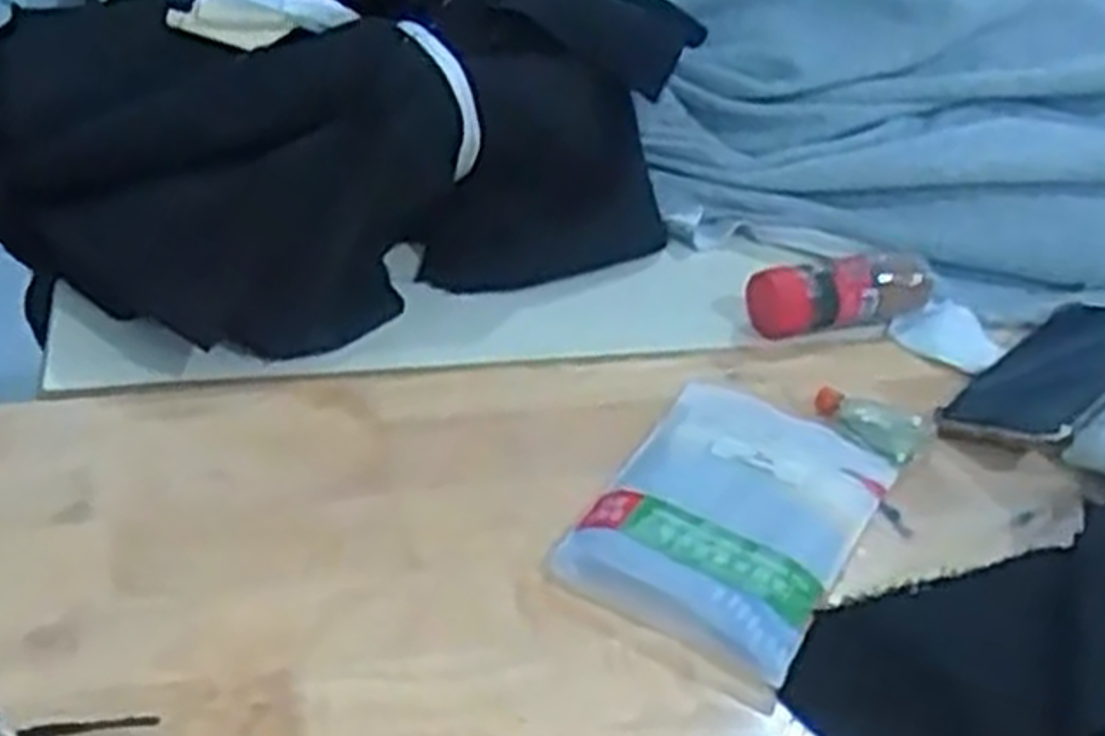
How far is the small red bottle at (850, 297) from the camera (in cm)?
77.3
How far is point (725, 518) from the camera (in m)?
0.602
